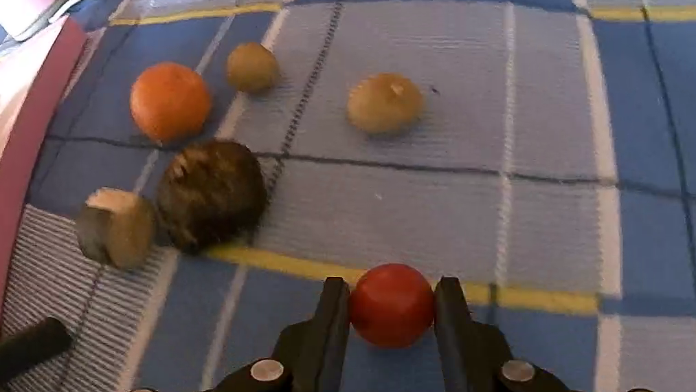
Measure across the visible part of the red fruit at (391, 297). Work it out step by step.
True size ≈ 2.6 cm
Opposite edges: (391, 263), (391, 349)
Apparent size = 349 - 263 = 86 px
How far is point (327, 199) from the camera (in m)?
0.17
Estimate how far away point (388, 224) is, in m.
0.15
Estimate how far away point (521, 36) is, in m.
0.20
